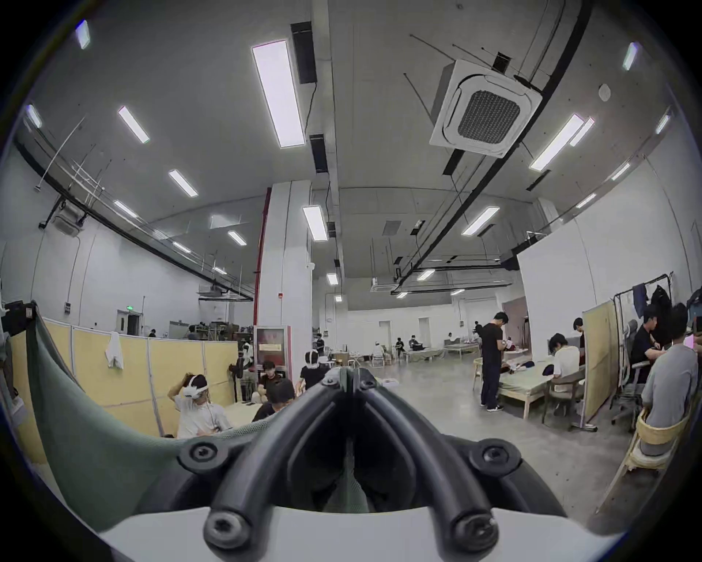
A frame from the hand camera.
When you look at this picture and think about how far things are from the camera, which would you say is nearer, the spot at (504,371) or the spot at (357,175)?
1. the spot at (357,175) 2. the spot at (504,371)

2

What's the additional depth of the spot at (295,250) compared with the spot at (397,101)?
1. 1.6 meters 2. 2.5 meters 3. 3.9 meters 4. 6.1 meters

1

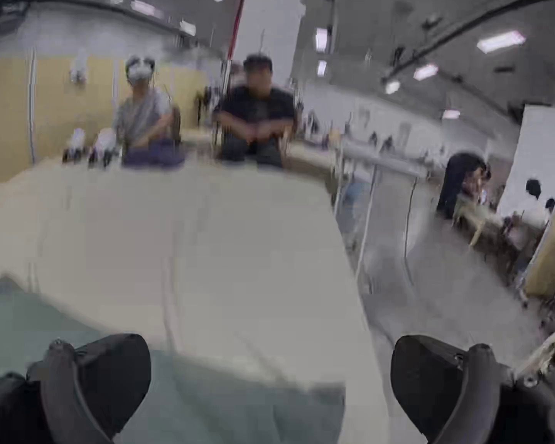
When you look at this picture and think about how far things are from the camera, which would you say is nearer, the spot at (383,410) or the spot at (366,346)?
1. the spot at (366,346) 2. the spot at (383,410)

2

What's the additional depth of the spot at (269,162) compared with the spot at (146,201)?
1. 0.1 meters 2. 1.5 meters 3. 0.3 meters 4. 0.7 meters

4

